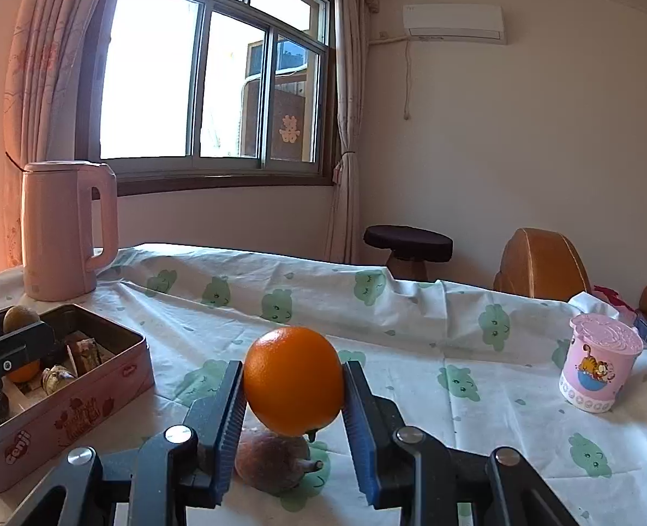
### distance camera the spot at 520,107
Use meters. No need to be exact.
The camera is 1.91 m from the spot at 520,107.

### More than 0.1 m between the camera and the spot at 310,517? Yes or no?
Yes

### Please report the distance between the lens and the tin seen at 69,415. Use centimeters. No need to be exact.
17 cm, roughly.

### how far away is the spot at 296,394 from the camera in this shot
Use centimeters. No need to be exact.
It's 10 cm away.

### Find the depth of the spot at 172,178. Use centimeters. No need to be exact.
I'd say 132 cm.

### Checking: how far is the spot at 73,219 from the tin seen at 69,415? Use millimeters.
approx 343 mm

